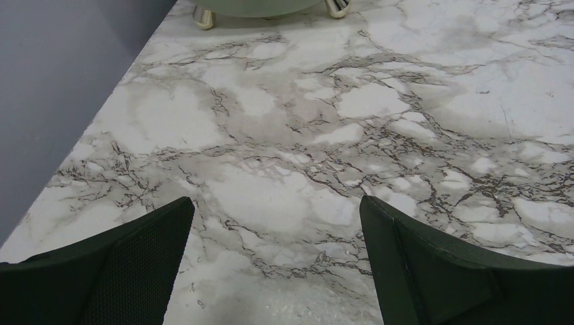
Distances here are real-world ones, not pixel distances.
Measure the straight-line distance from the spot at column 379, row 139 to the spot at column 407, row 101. approximately 4.7 centimetres
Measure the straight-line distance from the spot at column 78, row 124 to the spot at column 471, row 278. approximately 37.9 centimetres
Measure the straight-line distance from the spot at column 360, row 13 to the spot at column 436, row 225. approximately 24.3 centimetres
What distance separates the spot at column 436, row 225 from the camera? approximately 18.9 centimetres
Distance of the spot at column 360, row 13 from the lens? approximately 31.9 centimetres
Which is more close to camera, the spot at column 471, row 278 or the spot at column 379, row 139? the spot at column 471, row 278
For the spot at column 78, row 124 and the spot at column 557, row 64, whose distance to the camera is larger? the spot at column 78, row 124
